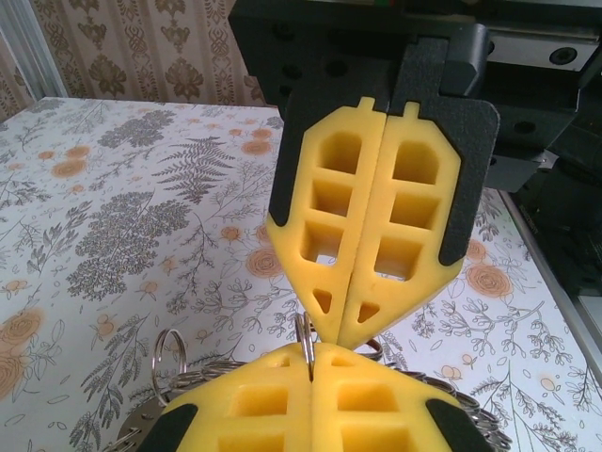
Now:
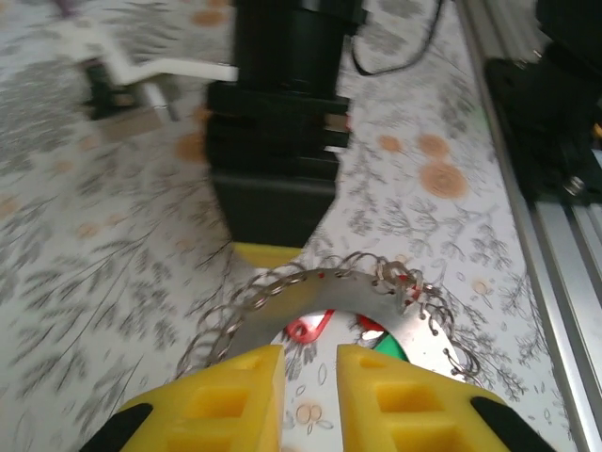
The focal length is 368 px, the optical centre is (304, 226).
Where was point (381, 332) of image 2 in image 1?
hidden
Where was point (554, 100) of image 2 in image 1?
[573, 204]
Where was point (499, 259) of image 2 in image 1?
[558, 354]
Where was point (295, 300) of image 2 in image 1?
hidden
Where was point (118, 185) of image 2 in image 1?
[202, 301]
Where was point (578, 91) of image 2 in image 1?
[594, 197]
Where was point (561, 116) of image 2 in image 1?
[582, 217]
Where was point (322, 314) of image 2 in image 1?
hidden
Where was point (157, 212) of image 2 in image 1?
[240, 325]
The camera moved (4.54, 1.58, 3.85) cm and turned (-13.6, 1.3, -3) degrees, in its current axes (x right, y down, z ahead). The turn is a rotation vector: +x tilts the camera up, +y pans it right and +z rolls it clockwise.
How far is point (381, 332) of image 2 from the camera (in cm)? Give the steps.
In image 1: hidden, so can't triangulate
Depth by eye ~ 22.0 cm
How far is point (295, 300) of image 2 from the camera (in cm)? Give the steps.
In image 1: hidden, so can't triangulate
Depth by eye ~ 22.7 cm
